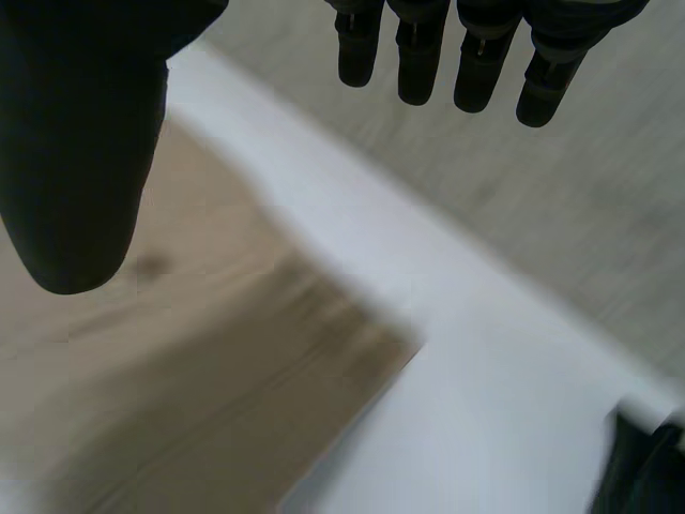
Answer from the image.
Along the viewing direction, how far away is the point at [419, 372] in cm? Just the number. Answer: 31.7
From the camera, how far is the point at [643, 483] in cm? Just the number. Answer: 28.5
what is distance of the point at [575, 145] to the camera
I need it in cm. Just the number. Answer: 53.8
Does the point at [194, 214] or the point at [438, 176] sit farther from the camera? Answer: point at [438, 176]
Looking at this photo, what's the depth of the point at [338, 171] in cm? Just the number. Answer: 60.4
